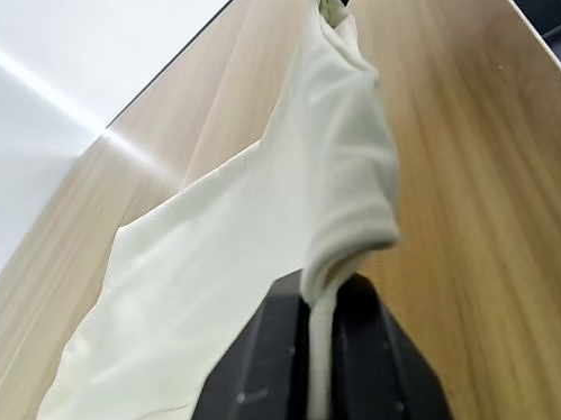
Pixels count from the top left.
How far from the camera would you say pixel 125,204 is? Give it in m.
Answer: Looks like 0.464 m.
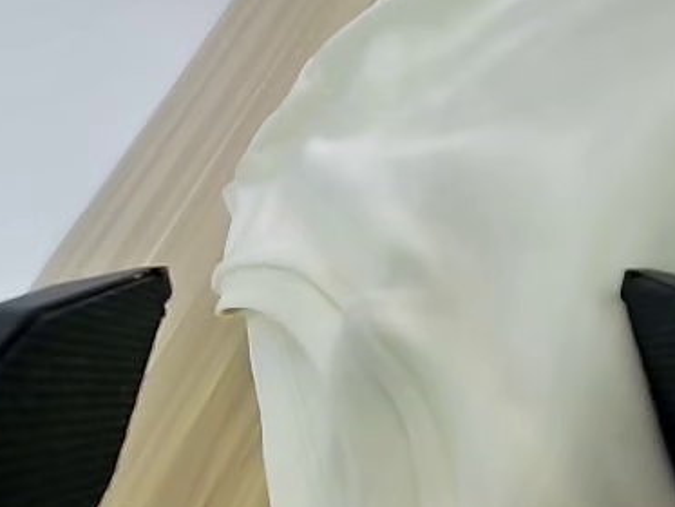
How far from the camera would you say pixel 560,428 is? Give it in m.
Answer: Looks like 0.100 m.
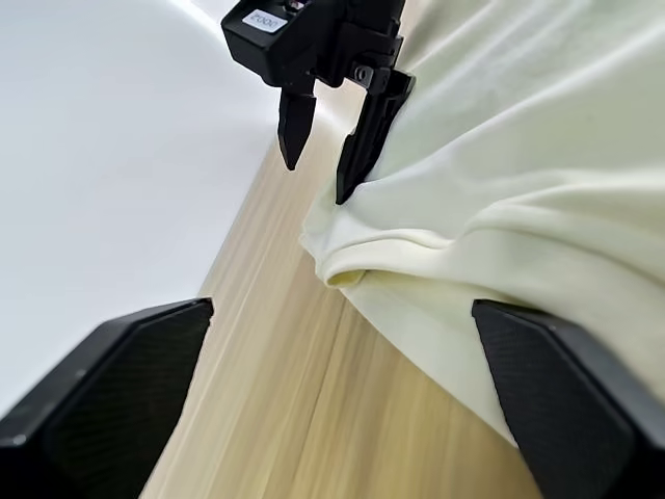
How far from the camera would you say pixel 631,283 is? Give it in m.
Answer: Looks like 0.067 m.
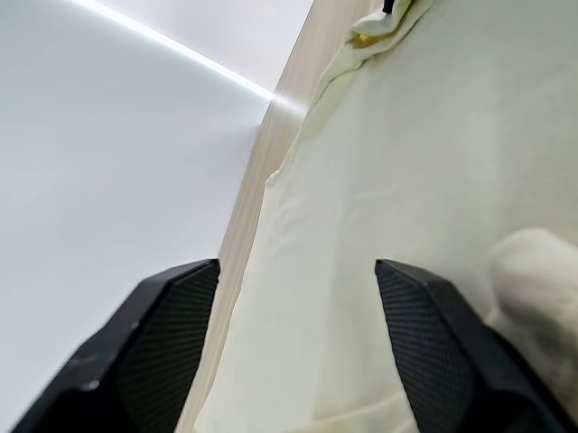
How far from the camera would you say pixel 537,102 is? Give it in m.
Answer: Looks like 0.099 m.
